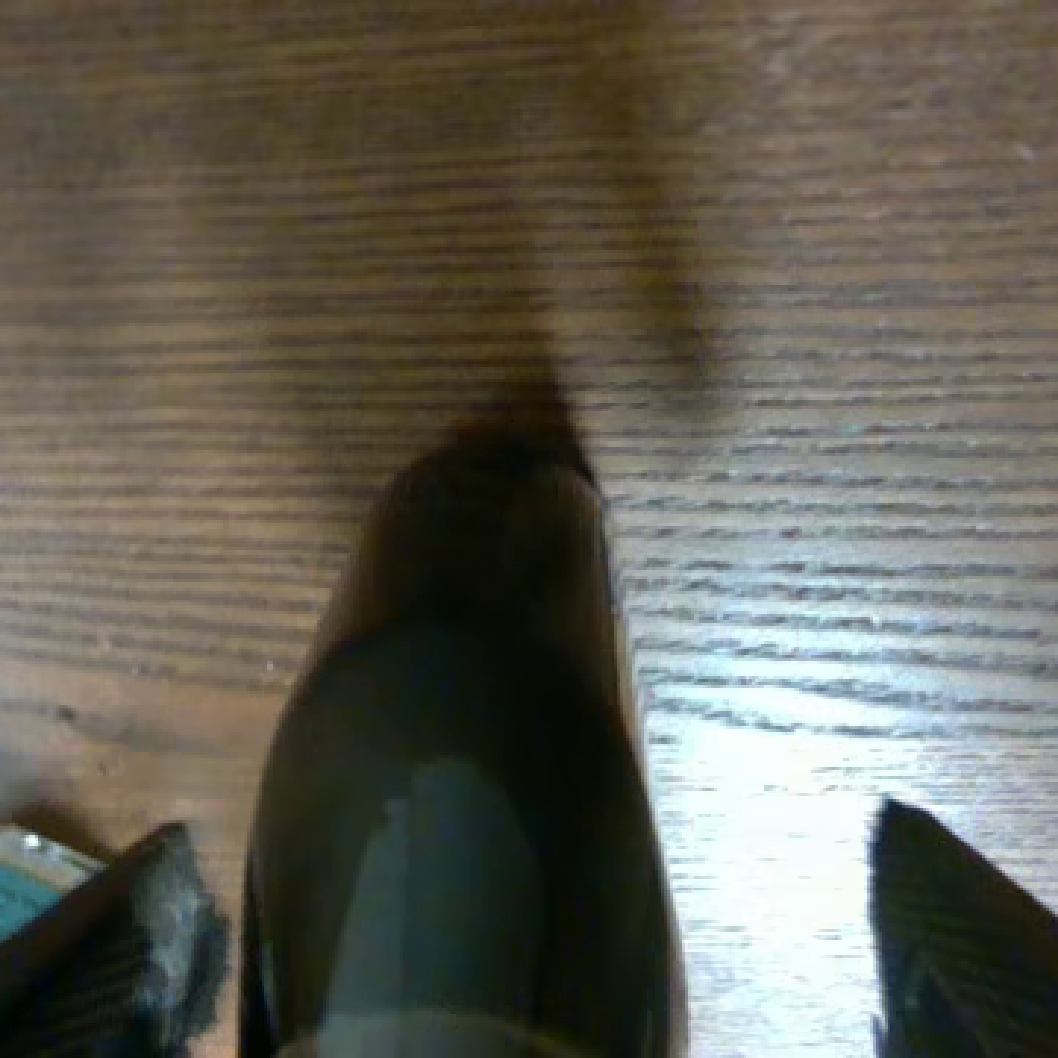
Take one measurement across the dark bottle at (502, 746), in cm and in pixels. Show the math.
Physical size ≈ 2.8 cm
Opposite edges: (274, 746), (636, 746)
Size in pixels = 636 - 274 = 362 px
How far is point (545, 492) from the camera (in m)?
0.111
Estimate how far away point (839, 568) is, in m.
0.132
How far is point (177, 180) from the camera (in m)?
0.116
